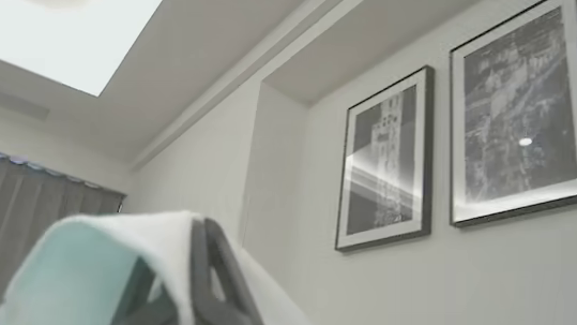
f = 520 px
**Question:** hey which is further back, point column 109, row 176 or point column 338, row 216
**Answer:** Point column 109, row 176 is more distant.

**Question:** How do point column 298, row 23 and point column 452, row 269 compare, which is closer to the camera?
**Answer:** Closer: point column 452, row 269

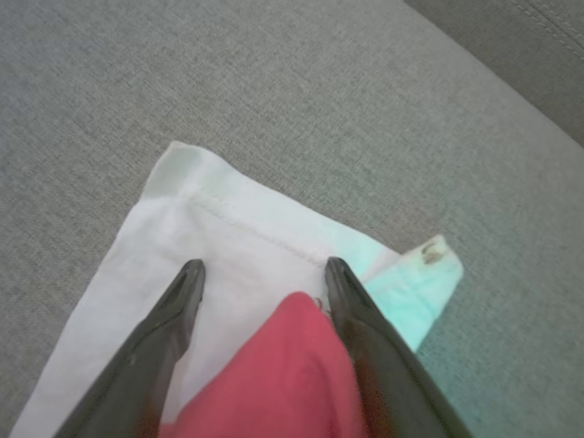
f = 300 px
**Question:** hey which is further back, point column 538, row 151 or point column 541, row 58
**Answer:** Point column 541, row 58 is more distant.

**Question:** How do point column 498, row 384 and point column 435, row 45 compare, which is closer to the camera?
**Answer:** Closer: point column 498, row 384

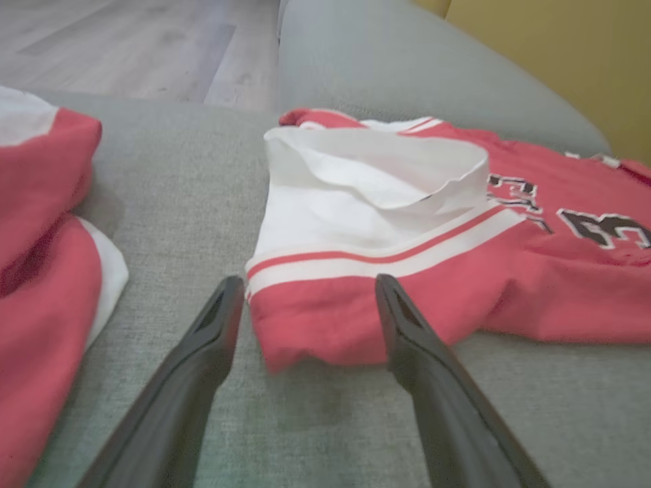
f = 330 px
**Question:** hey which is further back, point column 234, row 420 or point column 449, row 198
**Answer:** Point column 449, row 198 is more distant.

**Question:** How do point column 445, row 179 and point column 295, row 339 compare, which is closer to the camera?
**Answer:** Closer: point column 295, row 339

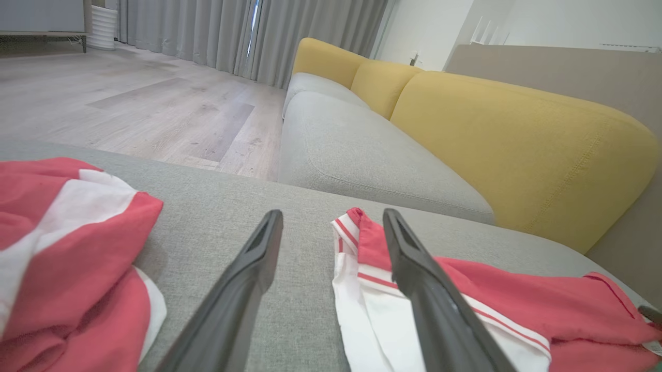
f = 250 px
**Question:** hey which is further back, point column 169, row 206 or point column 479, row 57
**Answer:** Point column 479, row 57 is more distant.

**Question:** How do point column 321, row 179 and point column 175, row 285 compare, which is closer to the camera?
**Answer:** Closer: point column 175, row 285

